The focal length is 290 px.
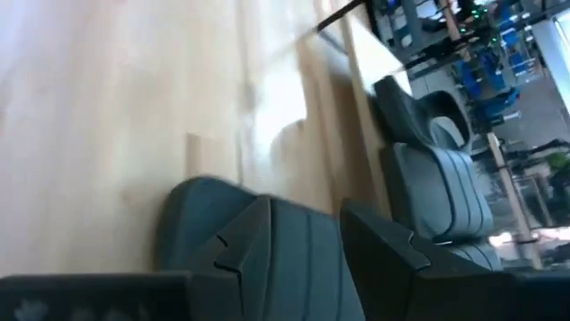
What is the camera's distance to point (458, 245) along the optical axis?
0.271m

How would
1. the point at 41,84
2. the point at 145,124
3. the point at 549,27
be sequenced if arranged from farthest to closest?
the point at 549,27
the point at 145,124
the point at 41,84

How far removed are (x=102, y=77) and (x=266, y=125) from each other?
0.428 ft

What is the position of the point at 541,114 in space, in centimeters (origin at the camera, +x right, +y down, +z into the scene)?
(409.1, -73.1, 461.8)

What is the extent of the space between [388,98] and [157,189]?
248 millimetres

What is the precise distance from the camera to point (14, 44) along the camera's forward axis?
13.7 centimetres

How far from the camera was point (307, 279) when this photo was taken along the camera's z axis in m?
0.159

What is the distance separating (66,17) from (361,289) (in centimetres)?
19.8

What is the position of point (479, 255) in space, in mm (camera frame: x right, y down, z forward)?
(182, 89, 272)

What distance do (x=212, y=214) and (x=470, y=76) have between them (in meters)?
6.883

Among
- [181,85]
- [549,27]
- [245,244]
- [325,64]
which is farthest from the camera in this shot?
[549,27]

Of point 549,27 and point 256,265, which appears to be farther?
point 549,27

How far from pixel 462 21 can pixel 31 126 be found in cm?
379.1

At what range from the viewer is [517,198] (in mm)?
2381

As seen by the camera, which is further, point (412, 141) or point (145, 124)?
point (412, 141)

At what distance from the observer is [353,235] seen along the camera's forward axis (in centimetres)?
8.9

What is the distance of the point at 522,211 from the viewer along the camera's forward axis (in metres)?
2.359

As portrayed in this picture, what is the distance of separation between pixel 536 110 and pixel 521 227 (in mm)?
3440

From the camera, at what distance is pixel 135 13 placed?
19.1cm

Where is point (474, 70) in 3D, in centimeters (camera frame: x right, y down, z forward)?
(370.2, -176.1, 566.8)

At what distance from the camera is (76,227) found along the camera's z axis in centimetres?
13.6

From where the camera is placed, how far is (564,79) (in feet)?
13.798

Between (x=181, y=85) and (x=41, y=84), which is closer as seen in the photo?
(x=41, y=84)
